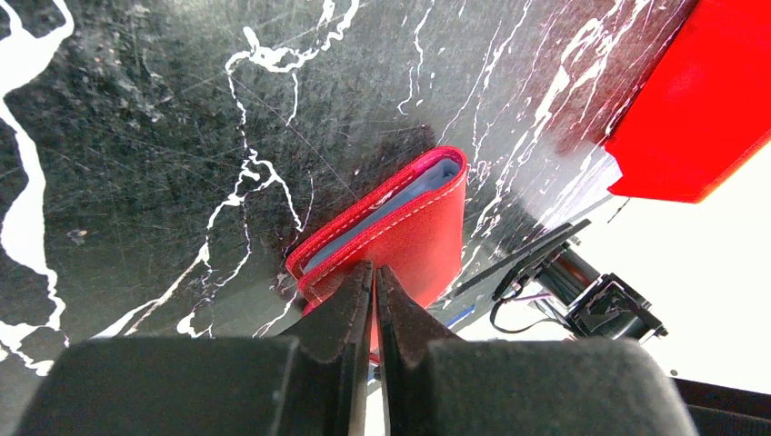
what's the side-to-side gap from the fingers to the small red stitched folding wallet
right 9 mm
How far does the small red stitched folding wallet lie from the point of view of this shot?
~140 mm
